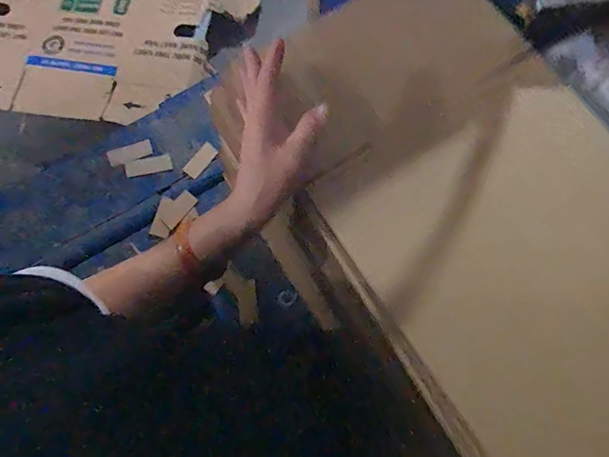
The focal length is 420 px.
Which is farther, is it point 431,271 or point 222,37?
point 222,37

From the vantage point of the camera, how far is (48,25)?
1.217 metres

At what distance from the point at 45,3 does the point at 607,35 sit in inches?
59.22

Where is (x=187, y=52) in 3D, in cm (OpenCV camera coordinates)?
(-35.9, -54.4, 129.4)

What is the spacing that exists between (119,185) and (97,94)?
572 mm

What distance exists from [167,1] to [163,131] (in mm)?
709

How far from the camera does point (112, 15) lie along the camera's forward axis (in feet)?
4.169

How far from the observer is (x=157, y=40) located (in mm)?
1287

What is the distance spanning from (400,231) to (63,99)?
1215mm

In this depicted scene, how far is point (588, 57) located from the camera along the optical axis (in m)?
0.412

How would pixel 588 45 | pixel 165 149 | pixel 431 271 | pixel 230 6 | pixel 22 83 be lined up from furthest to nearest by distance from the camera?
pixel 230 6 → pixel 22 83 → pixel 165 149 → pixel 588 45 → pixel 431 271

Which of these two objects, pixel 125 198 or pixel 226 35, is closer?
pixel 125 198

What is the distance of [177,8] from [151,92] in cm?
27.5

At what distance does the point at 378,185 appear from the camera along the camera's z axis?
39.5 centimetres

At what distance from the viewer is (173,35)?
129.8 centimetres

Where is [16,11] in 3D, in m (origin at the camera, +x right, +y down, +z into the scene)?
(-0.867, -0.654, 1.270)

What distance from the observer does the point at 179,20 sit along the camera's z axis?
4.238ft

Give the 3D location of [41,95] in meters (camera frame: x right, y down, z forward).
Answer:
(-0.765, -0.386, 1.225)

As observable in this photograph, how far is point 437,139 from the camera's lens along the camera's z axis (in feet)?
1.321

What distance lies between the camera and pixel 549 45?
42.1cm

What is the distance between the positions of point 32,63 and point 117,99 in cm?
24.3

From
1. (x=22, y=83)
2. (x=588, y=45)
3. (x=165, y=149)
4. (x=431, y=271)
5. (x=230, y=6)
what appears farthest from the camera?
(x=230, y=6)

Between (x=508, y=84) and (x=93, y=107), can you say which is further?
(x=93, y=107)
